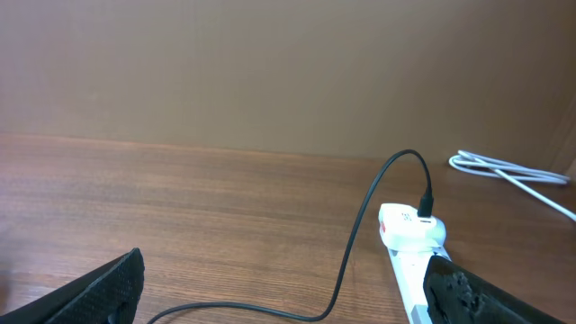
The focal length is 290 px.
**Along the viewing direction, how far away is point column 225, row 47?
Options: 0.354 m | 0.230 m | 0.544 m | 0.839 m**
0.544 m

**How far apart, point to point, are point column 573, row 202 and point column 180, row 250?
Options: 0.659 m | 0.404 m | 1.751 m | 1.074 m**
0.659 m

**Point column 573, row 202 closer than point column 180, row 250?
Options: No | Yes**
No

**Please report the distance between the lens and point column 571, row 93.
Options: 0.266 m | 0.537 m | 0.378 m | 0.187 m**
0.537 m

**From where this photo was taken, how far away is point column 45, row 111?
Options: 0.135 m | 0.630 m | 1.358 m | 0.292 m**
0.630 m

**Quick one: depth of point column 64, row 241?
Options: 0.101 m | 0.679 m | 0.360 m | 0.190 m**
0.360 m

